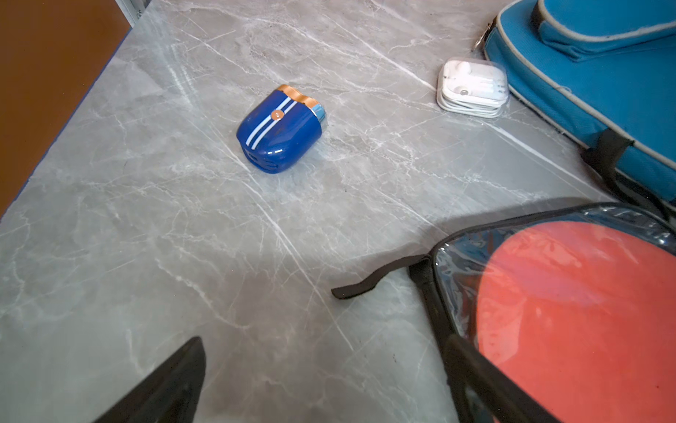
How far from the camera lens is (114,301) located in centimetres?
15.7

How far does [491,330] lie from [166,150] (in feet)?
0.90

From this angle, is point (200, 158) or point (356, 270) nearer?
point (356, 270)

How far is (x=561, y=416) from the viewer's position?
11.9 cm

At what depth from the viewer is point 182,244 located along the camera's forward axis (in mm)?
175

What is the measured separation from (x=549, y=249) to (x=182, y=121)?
31.1 centimetres

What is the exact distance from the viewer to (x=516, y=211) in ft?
0.65

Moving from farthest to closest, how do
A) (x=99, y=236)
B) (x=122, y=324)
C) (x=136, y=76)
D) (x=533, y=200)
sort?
(x=136, y=76) → (x=533, y=200) → (x=99, y=236) → (x=122, y=324)

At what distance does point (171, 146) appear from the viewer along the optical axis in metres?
0.22

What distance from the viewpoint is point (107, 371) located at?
5.48 inches

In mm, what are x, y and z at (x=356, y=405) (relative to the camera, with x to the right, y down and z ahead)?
(10, 101, 137)

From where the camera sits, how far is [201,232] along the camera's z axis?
0.18m

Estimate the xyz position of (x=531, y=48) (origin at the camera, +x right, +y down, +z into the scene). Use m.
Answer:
(0.184, -0.146, 0.242)

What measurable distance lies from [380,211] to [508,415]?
137mm

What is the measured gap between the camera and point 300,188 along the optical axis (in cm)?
19.9

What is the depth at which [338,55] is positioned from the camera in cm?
28.4

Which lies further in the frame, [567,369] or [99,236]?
[99,236]

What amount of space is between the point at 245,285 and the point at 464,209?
17.1 centimetres

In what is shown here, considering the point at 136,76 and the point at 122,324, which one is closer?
the point at 122,324

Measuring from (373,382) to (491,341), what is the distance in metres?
0.07

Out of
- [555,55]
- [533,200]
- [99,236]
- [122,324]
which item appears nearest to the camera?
[122,324]

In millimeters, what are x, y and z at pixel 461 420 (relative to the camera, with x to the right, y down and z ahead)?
(42, 68, 87)

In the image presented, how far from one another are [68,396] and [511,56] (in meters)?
0.42
